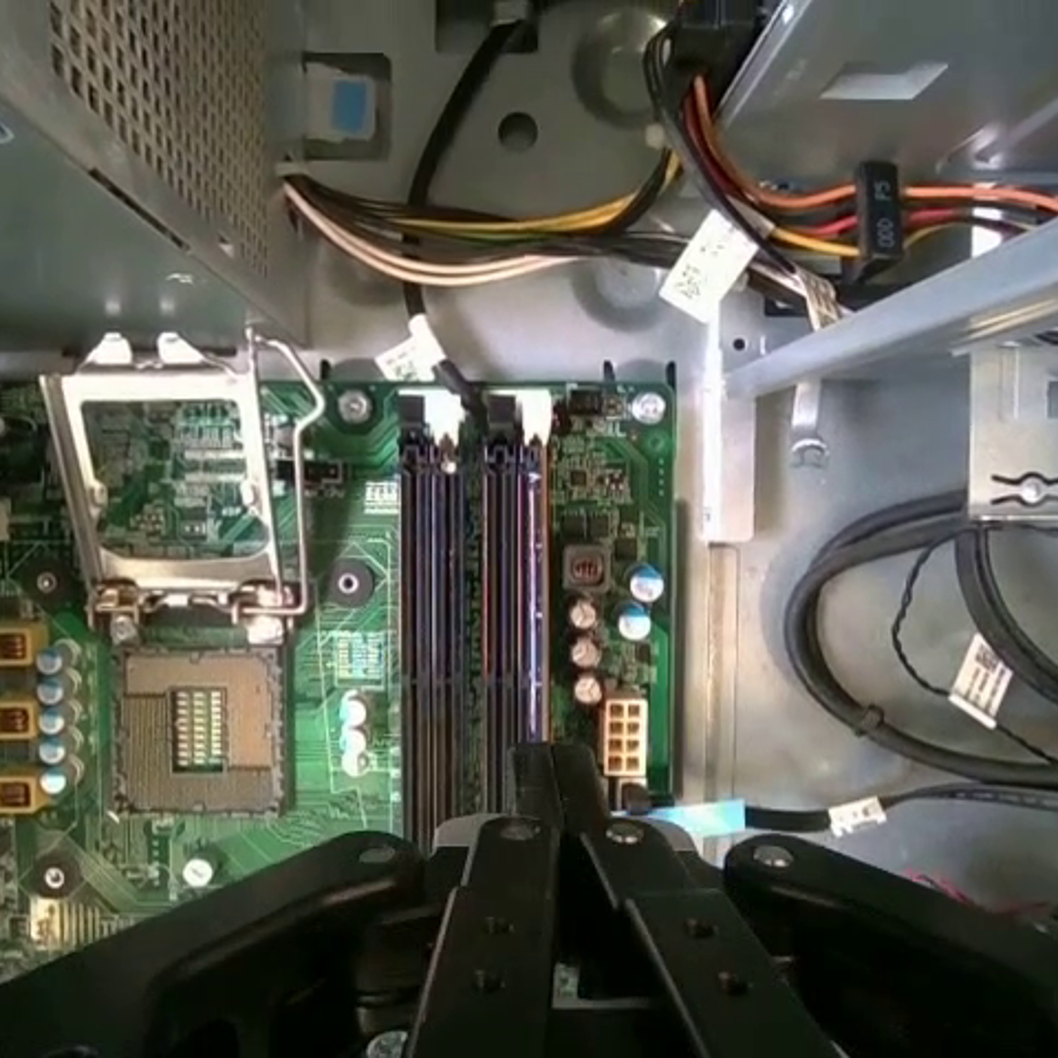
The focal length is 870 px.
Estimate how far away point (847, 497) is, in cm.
23.0
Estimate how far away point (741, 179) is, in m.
0.18
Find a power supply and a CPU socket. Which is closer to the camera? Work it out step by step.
Power supply: pixel (29, 155), depth ≈ 9.1 cm
CPU socket: pixel (192, 730), depth ≈ 21.6 cm
Compare the depths: 9.1 < 21.6
Closer: power supply
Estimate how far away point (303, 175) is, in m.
0.20
